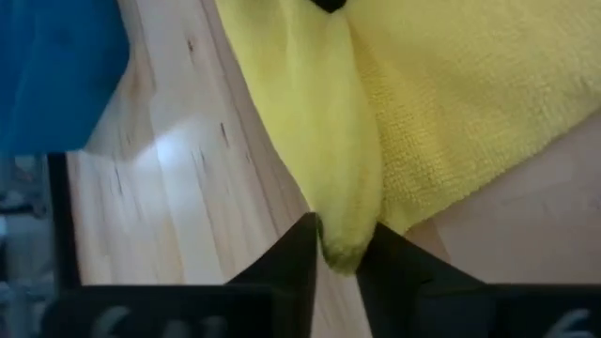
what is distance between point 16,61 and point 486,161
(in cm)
They're about 50.5 centimetres apart.
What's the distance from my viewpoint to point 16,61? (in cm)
Point 16,61 sits about 36.6 centimetres away.
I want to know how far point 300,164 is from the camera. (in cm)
Around 12.1 centimetres.
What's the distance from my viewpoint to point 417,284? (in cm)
Roughly 5.8 centimetres.
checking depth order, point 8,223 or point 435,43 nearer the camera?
It's point 435,43.
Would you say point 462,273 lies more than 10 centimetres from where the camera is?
no
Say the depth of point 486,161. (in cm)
Point 486,161 sits about 9.6 centimetres away.
